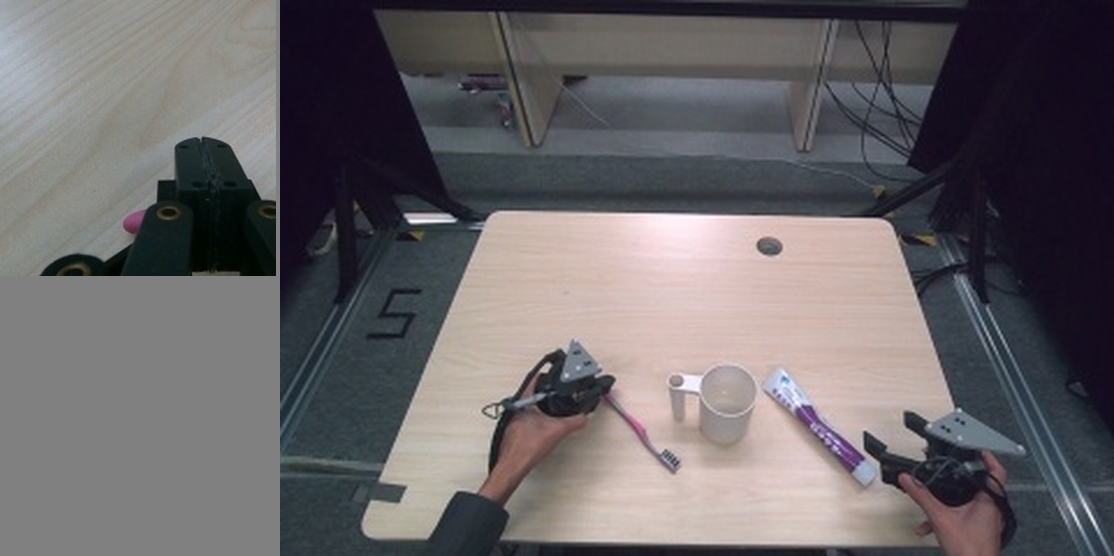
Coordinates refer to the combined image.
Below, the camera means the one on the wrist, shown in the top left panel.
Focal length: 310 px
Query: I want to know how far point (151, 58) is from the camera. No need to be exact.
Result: around 16 centimetres
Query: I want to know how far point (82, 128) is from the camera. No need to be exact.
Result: around 15 centimetres
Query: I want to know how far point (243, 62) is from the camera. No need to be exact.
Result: around 15 centimetres
